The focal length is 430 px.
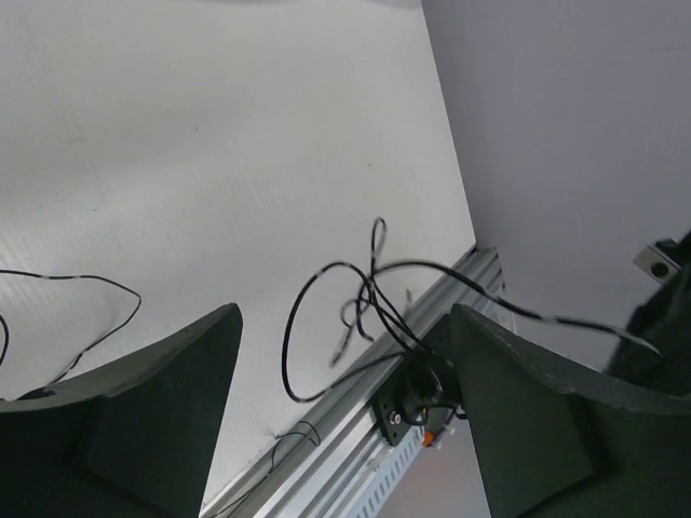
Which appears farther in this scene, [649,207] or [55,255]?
[649,207]

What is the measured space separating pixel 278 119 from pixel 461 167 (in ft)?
1.386

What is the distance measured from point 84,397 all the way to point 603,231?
71.0 centimetres

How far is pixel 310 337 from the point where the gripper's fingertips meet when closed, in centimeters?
25.8

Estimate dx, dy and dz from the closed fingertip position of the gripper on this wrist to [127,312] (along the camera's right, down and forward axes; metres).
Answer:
(-0.136, 0.010, 0.131)

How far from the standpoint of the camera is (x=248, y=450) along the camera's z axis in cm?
34.9

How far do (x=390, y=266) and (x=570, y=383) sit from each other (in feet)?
1.404

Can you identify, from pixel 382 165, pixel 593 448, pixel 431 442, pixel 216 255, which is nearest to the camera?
pixel 593 448

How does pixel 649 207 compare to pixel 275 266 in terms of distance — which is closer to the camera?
pixel 275 266

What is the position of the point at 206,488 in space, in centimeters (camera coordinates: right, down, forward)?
(-9.7, 16.5, 32.0)

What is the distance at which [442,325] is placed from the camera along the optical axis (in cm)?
55.9

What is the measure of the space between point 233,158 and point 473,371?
0.282 metres

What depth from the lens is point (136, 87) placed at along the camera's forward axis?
289 mm

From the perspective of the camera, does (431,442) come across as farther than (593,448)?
Yes

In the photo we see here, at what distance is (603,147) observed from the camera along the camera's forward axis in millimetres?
575

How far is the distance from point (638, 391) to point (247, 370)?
1.014ft

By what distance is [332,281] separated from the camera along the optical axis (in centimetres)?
42.6

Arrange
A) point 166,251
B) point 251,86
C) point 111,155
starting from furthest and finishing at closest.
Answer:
1. point 251,86
2. point 166,251
3. point 111,155

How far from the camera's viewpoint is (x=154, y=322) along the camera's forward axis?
0.964 ft

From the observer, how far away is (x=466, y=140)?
0.684m

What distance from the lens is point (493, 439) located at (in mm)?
105

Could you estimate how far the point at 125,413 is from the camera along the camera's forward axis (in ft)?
0.250

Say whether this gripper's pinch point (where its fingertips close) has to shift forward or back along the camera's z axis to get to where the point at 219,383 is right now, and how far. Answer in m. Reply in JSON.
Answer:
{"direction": "back", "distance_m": 0.021}

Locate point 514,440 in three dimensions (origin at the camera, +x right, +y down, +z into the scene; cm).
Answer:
(4.0, 3.7, 9.2)

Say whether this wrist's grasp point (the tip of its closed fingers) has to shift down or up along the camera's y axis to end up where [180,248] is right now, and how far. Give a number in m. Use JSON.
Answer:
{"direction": "up", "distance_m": 0.034}

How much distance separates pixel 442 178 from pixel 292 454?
0.426 meters

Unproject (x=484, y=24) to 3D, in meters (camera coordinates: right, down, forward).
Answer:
(0.221, -0.365, 0.602)
